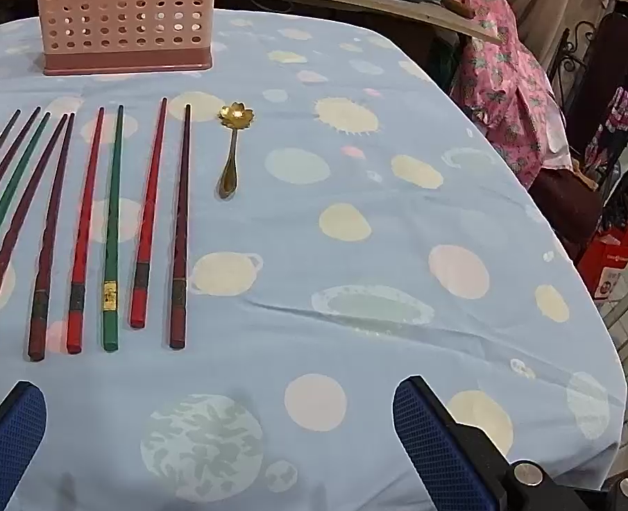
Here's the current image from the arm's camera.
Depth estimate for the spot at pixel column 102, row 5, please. 33.5 centimeters
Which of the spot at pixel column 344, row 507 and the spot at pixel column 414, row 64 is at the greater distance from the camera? The spot at pixel column 414, row 64
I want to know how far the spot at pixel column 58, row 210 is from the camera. 23.9 centimeters
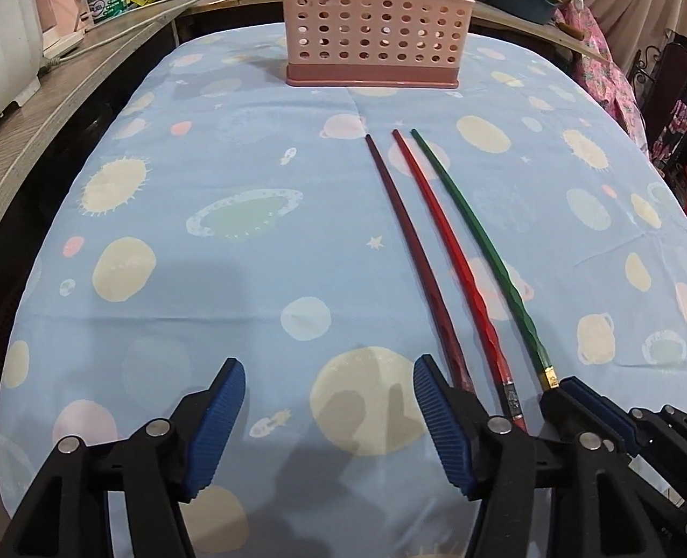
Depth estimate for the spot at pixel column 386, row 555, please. 10.5 centimeters
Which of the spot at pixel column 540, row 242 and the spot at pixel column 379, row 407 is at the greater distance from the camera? The spot at pixel column 540, row 242
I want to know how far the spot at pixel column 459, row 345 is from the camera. 15.7 centimeters
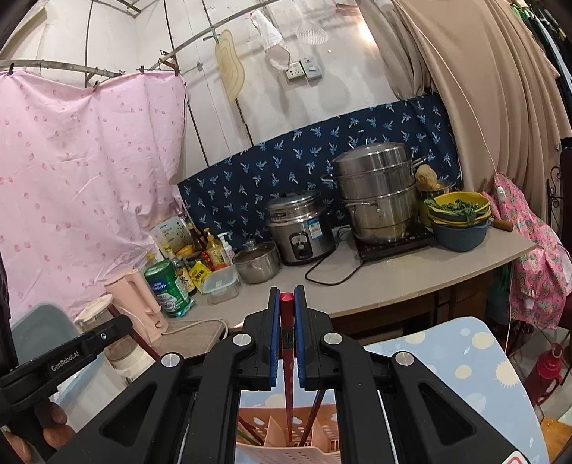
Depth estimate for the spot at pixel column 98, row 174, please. 67.5 centimeters
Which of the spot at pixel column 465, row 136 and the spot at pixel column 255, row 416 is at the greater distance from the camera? The spot at pixel column 465, row 136
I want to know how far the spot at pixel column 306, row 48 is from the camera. 94.2 centimeters
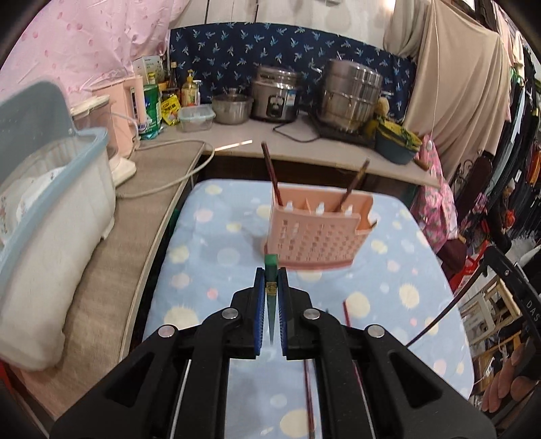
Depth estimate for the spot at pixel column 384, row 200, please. 61.8 centimeters
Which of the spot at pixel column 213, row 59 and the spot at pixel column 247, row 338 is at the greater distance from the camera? The spot at pixel column 213, row 59
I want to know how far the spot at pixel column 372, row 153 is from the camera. 83.5 centimeters
